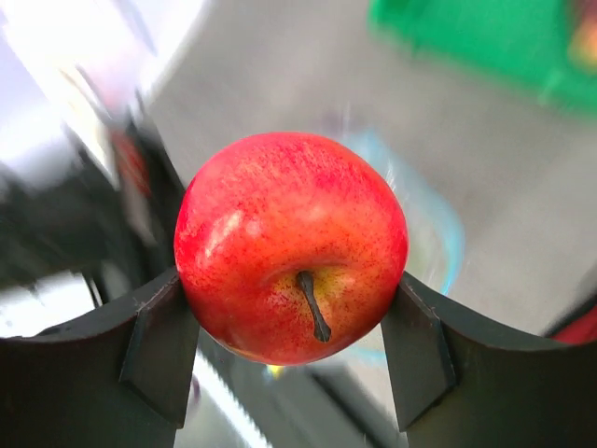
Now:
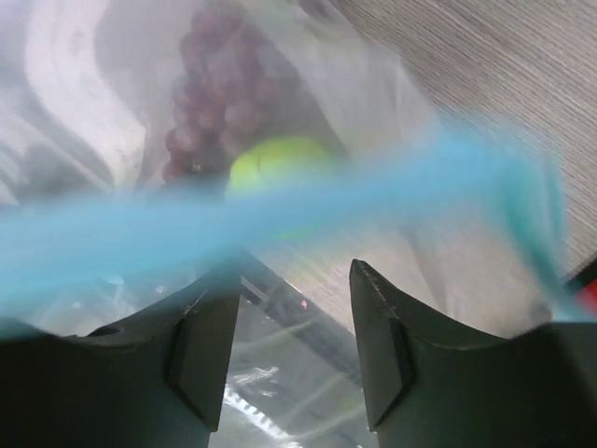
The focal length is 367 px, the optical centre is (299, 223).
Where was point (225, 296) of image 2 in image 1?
on the gripper
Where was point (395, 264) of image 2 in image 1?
hidden
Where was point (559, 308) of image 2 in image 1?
hidden
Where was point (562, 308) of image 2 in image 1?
hidden
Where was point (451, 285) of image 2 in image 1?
hidden
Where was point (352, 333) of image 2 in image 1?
[361, 385]
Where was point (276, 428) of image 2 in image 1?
out of view
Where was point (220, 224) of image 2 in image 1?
hidden
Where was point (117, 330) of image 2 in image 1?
on the gripper
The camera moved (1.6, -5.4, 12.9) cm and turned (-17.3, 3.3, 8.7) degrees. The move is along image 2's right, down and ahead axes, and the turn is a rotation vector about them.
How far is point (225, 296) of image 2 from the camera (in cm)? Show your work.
Match in image 1: it moves with the camera, so can't triangulate
Depth by eye ≈ 11.5 cm
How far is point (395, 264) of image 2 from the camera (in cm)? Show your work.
Match in image 1: hidden, so can't triangulate
Depth by eye ≈ 27.7 cm
